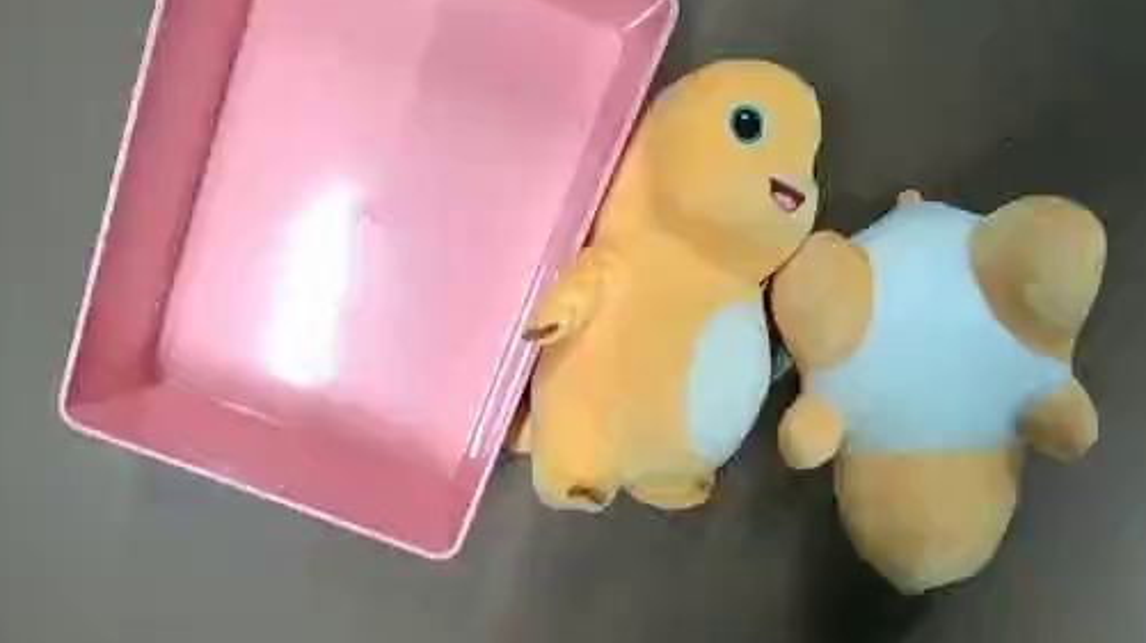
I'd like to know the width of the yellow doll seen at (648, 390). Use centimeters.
I'd estimate 10.6 centimeters.
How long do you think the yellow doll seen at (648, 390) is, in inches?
About 9.0 inches, I think.
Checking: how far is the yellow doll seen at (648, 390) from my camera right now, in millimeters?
Close to 446 millimeters.
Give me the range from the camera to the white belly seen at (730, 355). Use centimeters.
Maybe 45.1 centimeters.
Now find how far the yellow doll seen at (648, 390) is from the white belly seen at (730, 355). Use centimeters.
Straight line: 4.7 centimeters.
